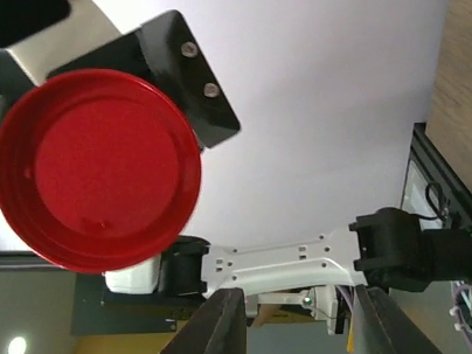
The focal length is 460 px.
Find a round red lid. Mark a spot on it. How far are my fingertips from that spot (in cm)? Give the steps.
Where the fingertips would meet: pixel (298, 312), depth ≈ 9.5 cm
Round red lid: pixel (96, 169), depth ≈ 15.6 cm
Forward = object depth − fingertip depth = 15.6 − 9.5 = 6.1 cm
Right of the fingertips ≈ -6.9 cm
Down from the fingertips ≈ -2.7 cm
Distance = √(forward² + right² + down²) = √(6.1² + (-6.9)² + (-2.7)²) = 9.6 cm
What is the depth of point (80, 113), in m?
0.15
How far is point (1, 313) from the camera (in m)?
3.01
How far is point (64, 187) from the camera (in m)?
0.15
